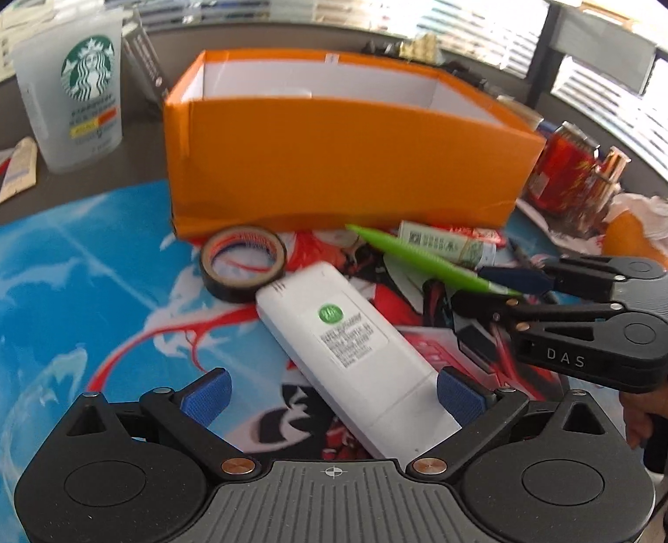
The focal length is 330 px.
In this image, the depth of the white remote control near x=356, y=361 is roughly 6.1 inches.
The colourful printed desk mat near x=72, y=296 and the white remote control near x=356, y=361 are 7.6 inches apart.
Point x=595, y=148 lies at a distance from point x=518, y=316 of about 11.5 inches.
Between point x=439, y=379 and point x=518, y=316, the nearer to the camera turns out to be point x=439, y=379.
